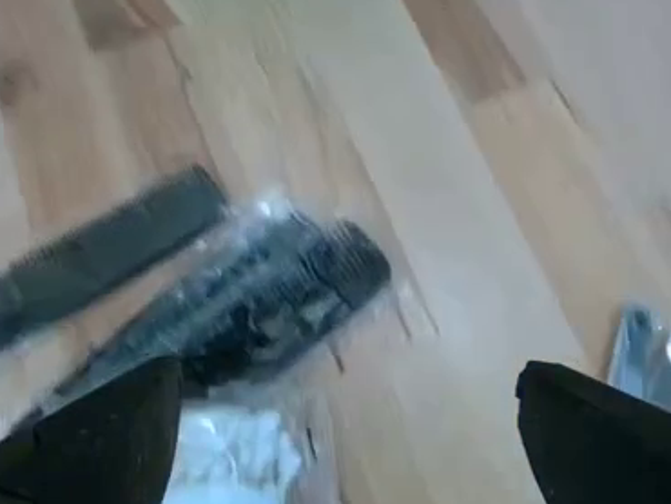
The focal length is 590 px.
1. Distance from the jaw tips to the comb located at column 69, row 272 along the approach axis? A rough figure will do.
Roughly 0.11 meters ahead of the tips.
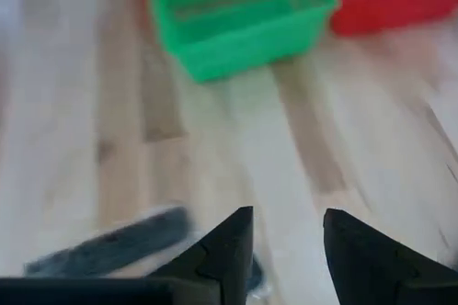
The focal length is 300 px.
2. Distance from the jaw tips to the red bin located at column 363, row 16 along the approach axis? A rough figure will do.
Roughly 0.22 meters ahead of the tips.
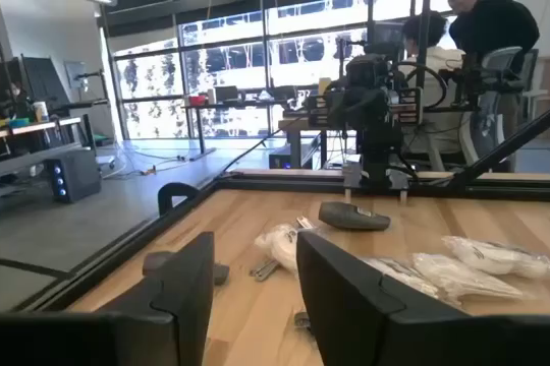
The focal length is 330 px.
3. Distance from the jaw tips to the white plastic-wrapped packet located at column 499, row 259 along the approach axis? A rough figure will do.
Roughly 0.23 meters ahead of the tips.
